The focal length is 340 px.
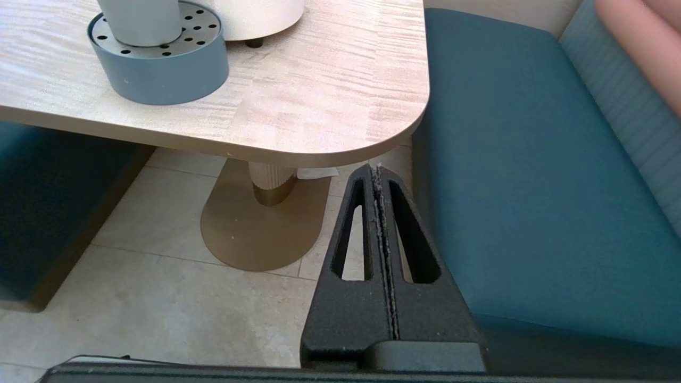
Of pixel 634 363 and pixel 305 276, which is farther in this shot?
pixel 305 276

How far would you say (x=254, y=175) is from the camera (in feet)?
3.648

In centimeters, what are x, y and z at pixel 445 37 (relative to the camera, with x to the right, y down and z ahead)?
(35.2, -52.1, 113.3)

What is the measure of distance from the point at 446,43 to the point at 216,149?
3.336ft

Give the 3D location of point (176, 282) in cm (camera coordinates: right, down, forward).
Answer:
(-46.1, 25.0, 96.7)

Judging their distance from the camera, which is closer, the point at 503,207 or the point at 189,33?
the point at 189,33

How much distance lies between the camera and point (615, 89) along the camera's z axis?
95.7 cm

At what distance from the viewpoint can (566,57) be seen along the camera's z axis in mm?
1123

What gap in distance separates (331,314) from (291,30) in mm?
470

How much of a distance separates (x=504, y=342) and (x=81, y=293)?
1049 millimetres

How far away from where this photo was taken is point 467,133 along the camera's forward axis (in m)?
0.829

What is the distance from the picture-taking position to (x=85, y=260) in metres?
0.978

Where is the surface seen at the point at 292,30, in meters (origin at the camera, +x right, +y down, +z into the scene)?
(-0.064, -0.224, 0.467)

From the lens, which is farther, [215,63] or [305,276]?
[305,276]

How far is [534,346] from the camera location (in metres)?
0.640

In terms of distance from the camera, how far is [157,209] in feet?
3.623

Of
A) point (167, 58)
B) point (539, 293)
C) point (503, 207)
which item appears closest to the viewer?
point (167, 58)

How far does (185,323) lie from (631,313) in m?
0.976

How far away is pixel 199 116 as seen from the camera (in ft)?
1.092

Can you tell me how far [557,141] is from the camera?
2.768 ft

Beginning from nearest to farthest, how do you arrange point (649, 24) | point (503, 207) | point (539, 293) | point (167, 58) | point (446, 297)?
point (446, 297)
point (167, 58)
point (539, 293)
point (503, 207)
point (649, 24)

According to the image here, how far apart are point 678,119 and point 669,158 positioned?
0.089 metres

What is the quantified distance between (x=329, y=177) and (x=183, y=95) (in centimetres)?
97.7
